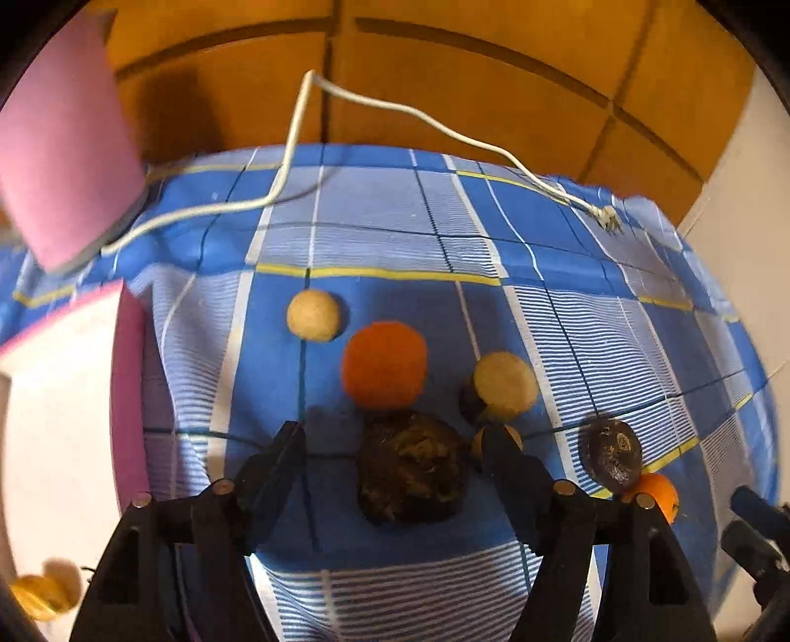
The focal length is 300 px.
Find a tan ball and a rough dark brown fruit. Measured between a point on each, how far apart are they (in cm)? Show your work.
Tan ball: at (314, 313), depth ≈ 14.0 cm
Rough dark brown fruit: at (413, 469), depth ≈ 10.2 cm
Gap across the image ≈ 7.4 cm
Depth gap = 14.0 - 10.2 = 3.8 cm
Straight-line distance = √(gap across the image² + depth gap²) = √(7.4² + 3.8²) = 8.3 cm
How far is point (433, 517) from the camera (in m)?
0.101
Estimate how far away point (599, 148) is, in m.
0.309
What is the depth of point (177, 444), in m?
0.108
